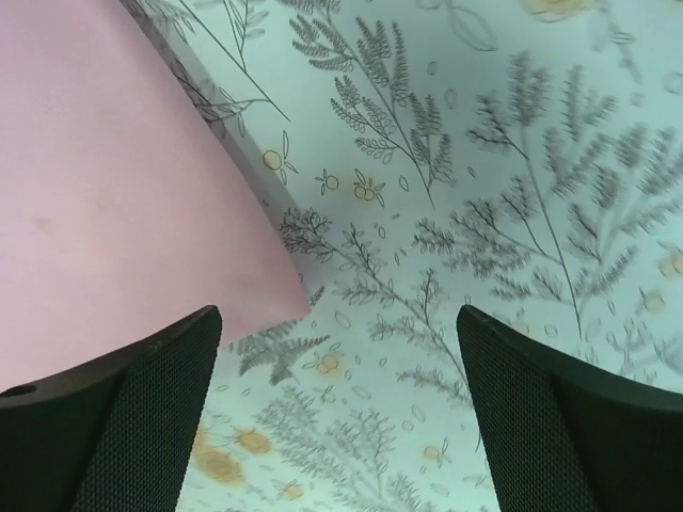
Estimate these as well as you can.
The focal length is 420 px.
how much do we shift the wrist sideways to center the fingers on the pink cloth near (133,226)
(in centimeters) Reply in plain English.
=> With respect to the gripper tips, the lateral displacement of the pink cloth near (133,226) is 10cm to the left.
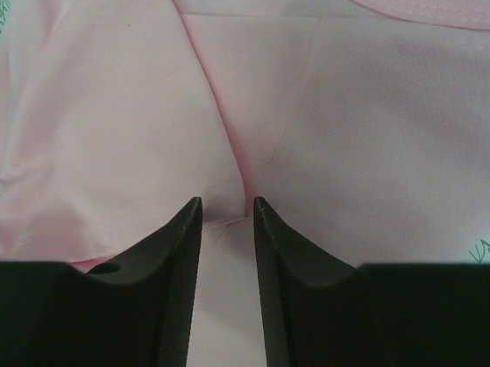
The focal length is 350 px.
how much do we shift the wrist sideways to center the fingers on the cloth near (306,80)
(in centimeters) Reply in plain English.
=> With respect to the gripper tips, the lateral displacement of the cloth near (306,80) is 3cm to the right.
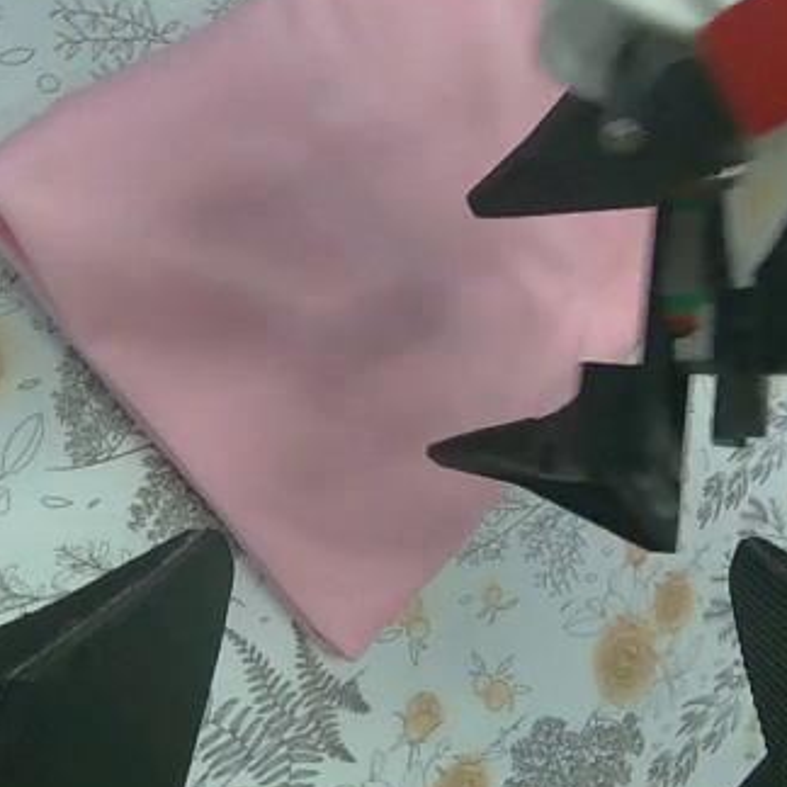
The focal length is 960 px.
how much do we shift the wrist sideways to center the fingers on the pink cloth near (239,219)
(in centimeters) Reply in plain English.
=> With respect to the gripper tips, the lateral displacement of the pink cloth near (239,219) is 8cm to the left.
